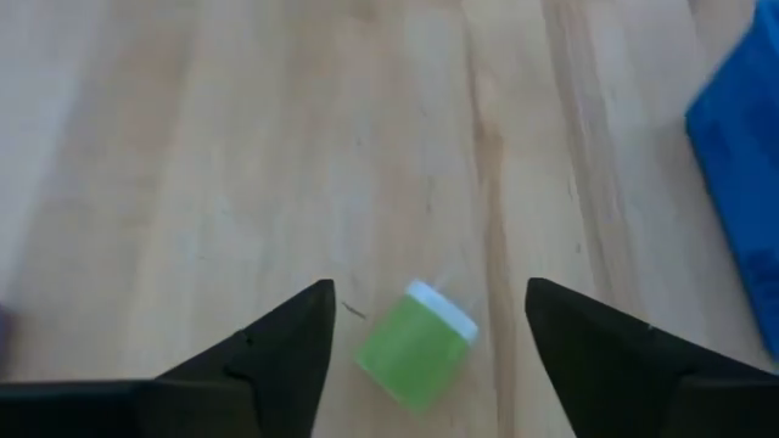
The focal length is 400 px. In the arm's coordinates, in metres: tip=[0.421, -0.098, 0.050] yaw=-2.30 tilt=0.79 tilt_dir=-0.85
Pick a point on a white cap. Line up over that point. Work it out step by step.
White cap: pixel (443, 310)
Spot straight below the gripper: (415, 309)
Gap right in the picture ≈ 0.010 m
Gap up in the picture ≈ -0.001 m
Picture right, in the arm's axes = (cos(yaw), sin(yaw)) = (cos(-2.30), sin(-2.30)) = (-0.666, -0.746)
Picture up, in the arm's axes = (-sin(yaw), cos(yaw)) = (0.746, -0.666)
Move = gap right · picture right + gap up · picture up = 0.010 · (-0.666, -0.746) + (-0.001) · (0.746, -0.666) = (-0.007, -0.007) m
Goal = tip + move = (0.421, -0.098) + (-0.007, -0.007) = (0.414, -0.105) m
Distance to move = √((-0.007)² + (-0.007)²) = 0.010 m
Lined up before moving (within 0.02 m)? 0.010 < 0.02, so yes
